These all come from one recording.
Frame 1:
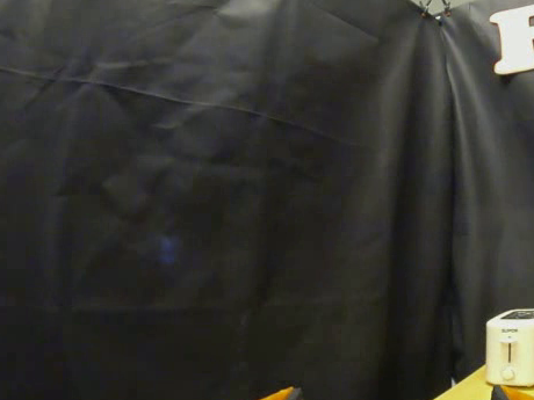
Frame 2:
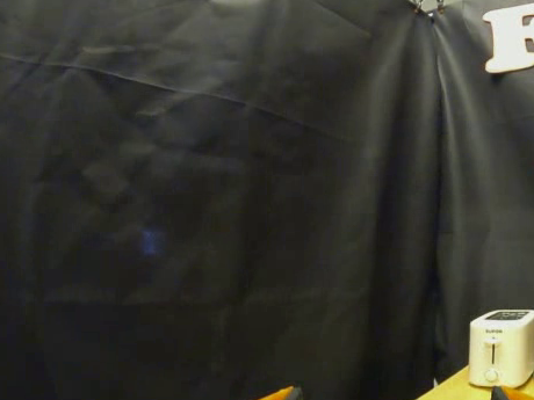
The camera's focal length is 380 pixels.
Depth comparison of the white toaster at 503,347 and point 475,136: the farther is point 475,136.
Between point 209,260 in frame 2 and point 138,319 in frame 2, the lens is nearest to point 138,319 in frame 2.
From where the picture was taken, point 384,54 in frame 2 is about 942 millimeters away.
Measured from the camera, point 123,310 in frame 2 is 486 millimeters away.
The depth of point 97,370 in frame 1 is 445 millimeters.
